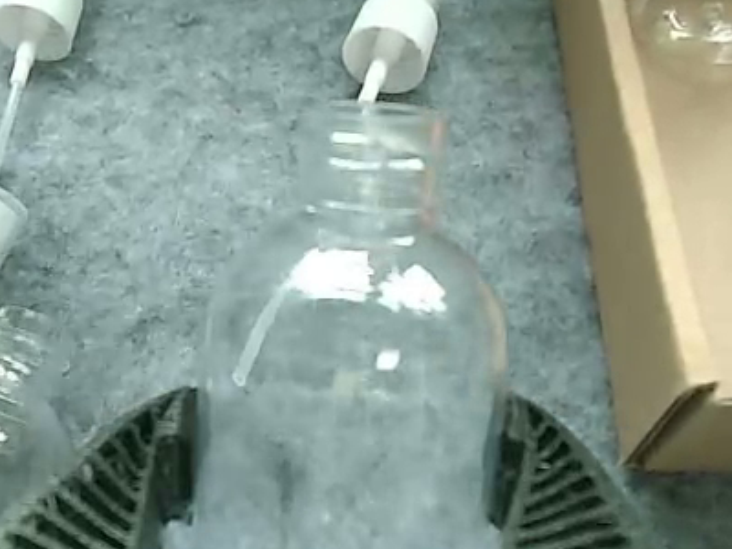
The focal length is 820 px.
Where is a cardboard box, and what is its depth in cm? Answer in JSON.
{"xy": [720, 191], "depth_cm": 20.3}
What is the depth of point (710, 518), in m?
0.165
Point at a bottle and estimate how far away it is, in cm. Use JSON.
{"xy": [354, 363], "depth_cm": 10.8}
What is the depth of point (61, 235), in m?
0.212
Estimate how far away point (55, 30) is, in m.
0.233
